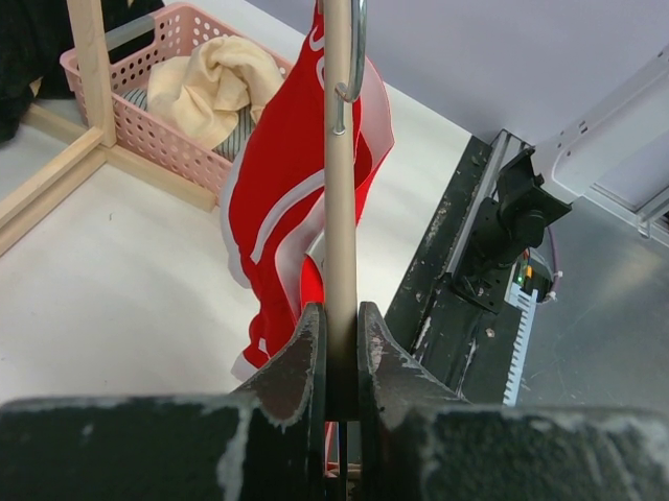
1. distance camera pixel (48, 172)
[mm] Format: JSON
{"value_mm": 435}
2. Find the real distance, not the image one, between pixel (211, 20) and pixel (493, 46). [mm] Format: JSON
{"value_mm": 448}
3. What's the extra depth of pixel (618, 66) beyond pixel (361, 261) in mm? Format: JSON
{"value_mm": 121}
4. the depth at pixel (195, 455) in mm? Format: JSON
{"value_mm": 34}
5. Guess how far pixel (211, 20) is from the lens. [mm] Format: JSON
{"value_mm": 599}
6. Pick the nearer of pixel (115, 254) and pixel (493, 46). Format: JSON
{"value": "pixel (115, 254)"}
7. How far apart, point to point, are pixel (361, 261) and pixel (48, 172) in mm? Format: JSON
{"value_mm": 337}
